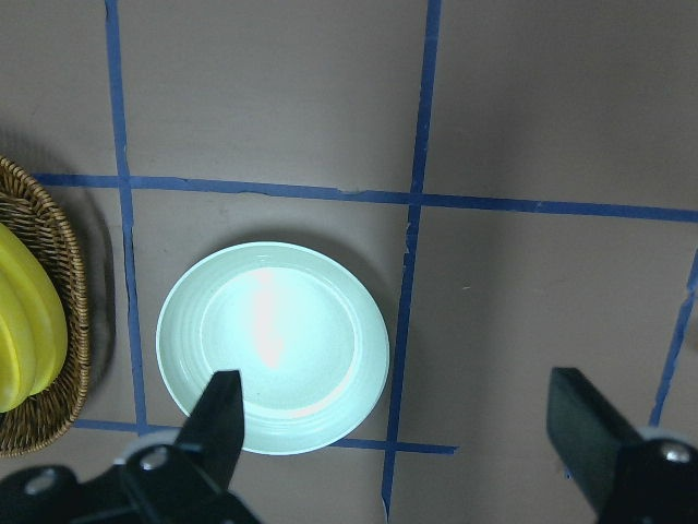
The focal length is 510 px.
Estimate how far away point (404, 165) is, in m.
0.405
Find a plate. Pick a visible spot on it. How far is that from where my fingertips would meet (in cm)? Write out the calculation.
Where the fingertips would meet: at (394, 384), depth ≈ 15.9 cm
Plate: at (275, 311), depth ≈ 43.7 cm
Ahead = object depth - fingertip depth = 43.7 - 15.9 = 27.8 cm
Right of the fingertips ≈ -8.2 cm
Down from the fingertips ≈ 0.5 cm
Straight-line distance = √(ahead² + right² + down²) = √(27.8² + (-8.2)² + 0.5²) = 29.0 cm
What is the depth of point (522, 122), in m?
0.393
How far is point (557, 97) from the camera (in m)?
0.387
